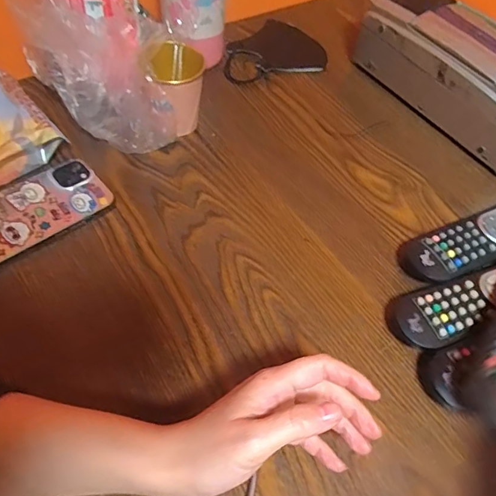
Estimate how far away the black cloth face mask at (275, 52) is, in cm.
61.2
